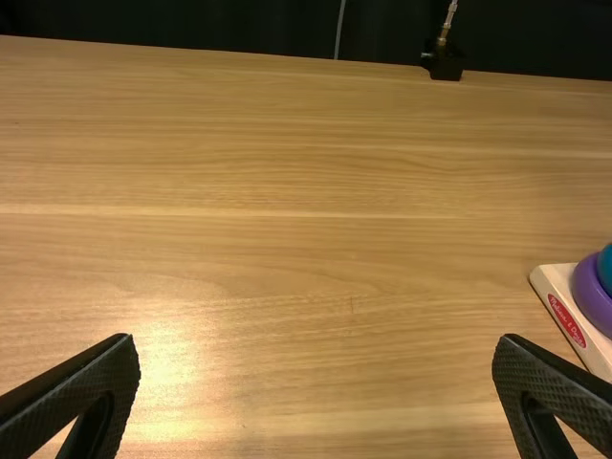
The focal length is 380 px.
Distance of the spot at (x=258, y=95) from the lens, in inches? I'd say 18.1 inches.
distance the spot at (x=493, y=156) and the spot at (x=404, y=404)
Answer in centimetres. Straight line: 31.0 centimetres.
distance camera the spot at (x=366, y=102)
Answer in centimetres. Depth: 47.5 centimetres.
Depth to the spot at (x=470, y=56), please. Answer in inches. Roughly 23.4 inches.
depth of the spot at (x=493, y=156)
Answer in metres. The depth is 0.412 metres.
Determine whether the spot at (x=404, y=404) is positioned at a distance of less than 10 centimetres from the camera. No.
